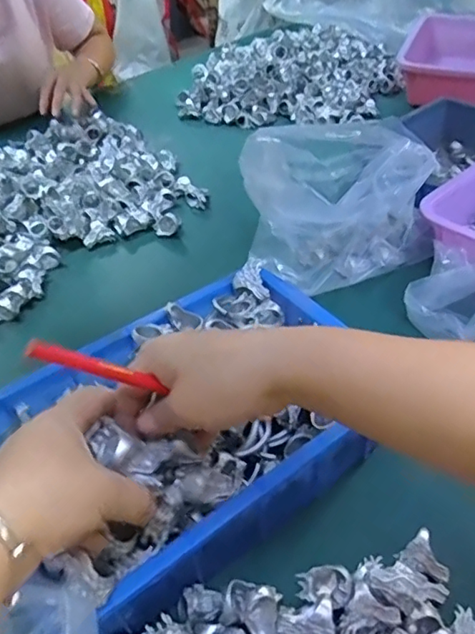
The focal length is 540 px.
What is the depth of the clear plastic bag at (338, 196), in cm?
65.0
